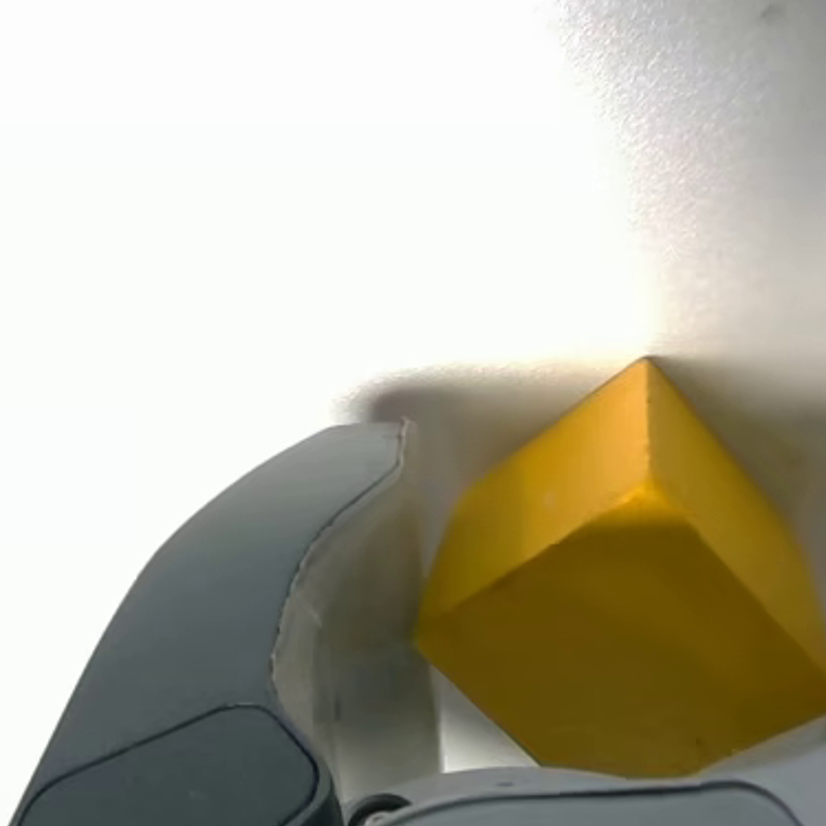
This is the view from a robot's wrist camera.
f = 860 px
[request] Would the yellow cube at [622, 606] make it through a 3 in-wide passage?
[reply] yes
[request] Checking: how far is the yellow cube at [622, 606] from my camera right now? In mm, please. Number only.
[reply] 107
